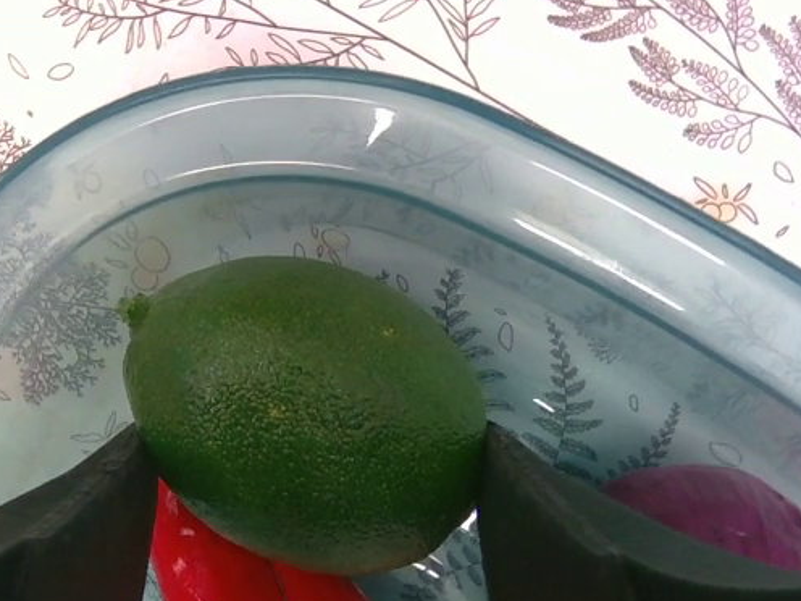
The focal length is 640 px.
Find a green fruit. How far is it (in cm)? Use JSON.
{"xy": [310, 411], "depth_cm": 11.7}
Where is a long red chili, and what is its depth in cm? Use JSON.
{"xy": [223, 600], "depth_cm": 16.0}
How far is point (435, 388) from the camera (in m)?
0.12
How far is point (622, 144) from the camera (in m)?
0.16
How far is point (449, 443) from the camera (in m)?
0.12
